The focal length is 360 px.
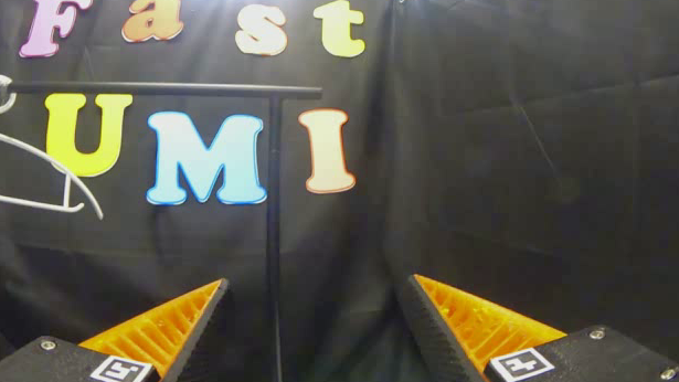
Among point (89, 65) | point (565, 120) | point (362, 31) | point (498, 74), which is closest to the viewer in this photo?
point (565, 120)

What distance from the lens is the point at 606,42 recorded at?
0.48 meters

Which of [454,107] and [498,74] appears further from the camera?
[454,107]

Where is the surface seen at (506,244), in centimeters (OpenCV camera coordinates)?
(40.8, 16.5, 80.2)

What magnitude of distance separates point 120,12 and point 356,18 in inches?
38.28

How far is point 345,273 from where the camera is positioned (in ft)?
4.15

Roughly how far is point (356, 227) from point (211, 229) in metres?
0.51

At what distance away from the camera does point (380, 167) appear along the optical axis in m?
1.30

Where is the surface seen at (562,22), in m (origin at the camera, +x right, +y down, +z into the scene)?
(0.498, -0.378, 0.572)

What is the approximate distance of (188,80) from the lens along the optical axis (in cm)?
107.4

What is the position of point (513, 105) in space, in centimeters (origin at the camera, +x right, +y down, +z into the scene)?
(43.0, -21.6, 76.4)

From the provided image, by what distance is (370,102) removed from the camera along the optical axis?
1.30 meters

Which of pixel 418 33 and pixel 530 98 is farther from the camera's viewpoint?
pixel 418 33

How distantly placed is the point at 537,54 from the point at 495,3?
24.3cm

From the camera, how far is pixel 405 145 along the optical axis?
1.23 m

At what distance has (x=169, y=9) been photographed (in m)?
1.06

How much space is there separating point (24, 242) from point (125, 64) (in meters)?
0.80

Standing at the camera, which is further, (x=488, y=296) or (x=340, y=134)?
(x=340, y=134)

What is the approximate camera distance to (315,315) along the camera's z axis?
4.021 feet

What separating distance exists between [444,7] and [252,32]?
71.3 centimetres

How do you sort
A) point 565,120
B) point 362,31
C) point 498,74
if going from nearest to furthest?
point 565,120 → point 498,74 → point 362,31

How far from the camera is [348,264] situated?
1.27 metres

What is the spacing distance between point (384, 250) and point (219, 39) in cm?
107.9
